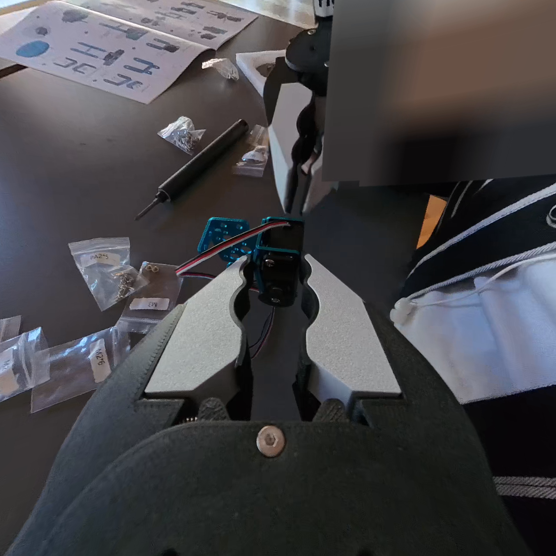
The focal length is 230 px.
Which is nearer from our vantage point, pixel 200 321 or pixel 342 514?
pixel 342 514

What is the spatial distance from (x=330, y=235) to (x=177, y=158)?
0.665 feet

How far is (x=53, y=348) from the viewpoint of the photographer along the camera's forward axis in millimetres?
169

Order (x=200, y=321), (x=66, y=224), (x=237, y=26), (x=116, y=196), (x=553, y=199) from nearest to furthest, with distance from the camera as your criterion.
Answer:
(x=200, y=321)
(x=553, y=199)
(x=66, y=224)
(x=116, y=196)
(x=237, y=26)

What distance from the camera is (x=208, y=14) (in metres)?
0.49

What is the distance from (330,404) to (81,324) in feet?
0.67

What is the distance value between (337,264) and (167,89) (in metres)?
0.36

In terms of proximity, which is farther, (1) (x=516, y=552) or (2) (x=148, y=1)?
(2) (x=148, y=1)

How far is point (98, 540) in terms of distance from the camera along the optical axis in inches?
1.52

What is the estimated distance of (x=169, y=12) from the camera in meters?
0.47

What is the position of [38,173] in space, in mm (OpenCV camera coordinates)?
(-250, -109, 245)

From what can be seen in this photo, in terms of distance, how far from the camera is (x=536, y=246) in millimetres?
119

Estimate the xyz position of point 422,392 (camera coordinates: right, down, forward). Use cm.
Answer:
(3.9, 3.1, 6.3)

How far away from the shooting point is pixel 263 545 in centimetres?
3.8

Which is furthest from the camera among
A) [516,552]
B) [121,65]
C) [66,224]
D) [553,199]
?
[121,65]

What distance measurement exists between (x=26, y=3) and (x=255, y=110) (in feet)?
2.10

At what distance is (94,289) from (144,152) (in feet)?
0.59

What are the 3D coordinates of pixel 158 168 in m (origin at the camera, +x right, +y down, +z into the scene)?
(-0.136, -0.125, 0.268)

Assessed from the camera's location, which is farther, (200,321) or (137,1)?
(137,1)

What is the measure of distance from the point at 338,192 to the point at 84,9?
554mm

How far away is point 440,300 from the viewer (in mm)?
159

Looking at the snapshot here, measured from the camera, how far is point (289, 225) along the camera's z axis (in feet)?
0.48

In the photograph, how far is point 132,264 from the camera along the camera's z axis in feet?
0.69
